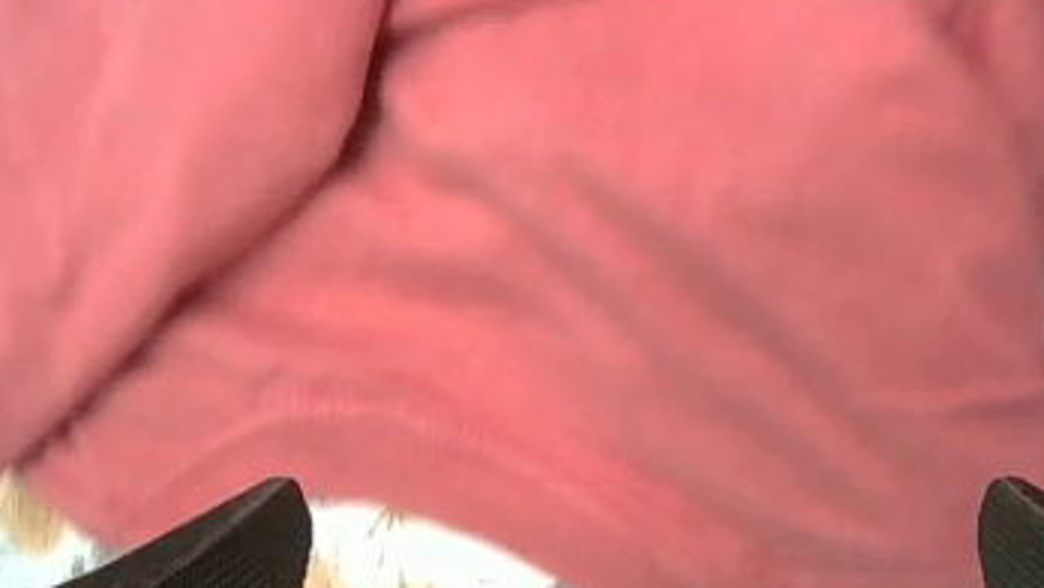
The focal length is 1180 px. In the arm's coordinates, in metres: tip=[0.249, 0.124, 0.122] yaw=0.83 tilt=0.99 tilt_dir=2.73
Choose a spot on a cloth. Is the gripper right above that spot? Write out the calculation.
Cloth: pixel (307, 55)
Going straight down, the gripper lands at: (830, 471)
Offset right in the picture ~ -0.125 m
Offset up in the picture ~ 0.093 m
Picture right, in the arm's axes = (cos(yaw), sin(yaw)) = (cos(0.83), sin(0.83)) = (0.675, 0.738)
Picture up, in the arm's axes = (-sin(yaw), cos(yaw)) = (-0.738, 0.675)
Move = offset right * picture right + offset up * picture up = -0.125 * (0.675, 0.738) + 0.093 * (-0.738, 0.675) = (-0.153, -0.029) m
Target = tip + move = (0.249, 0.124) + (-0.153, -0.029) = (0.096, 0.095) m
Distance to move = sqrt((-0.153)**2 + (-0.029)**2) = 0.156 m
Lined up (within 0.02 m)? 0.156 >= 0.02, so no
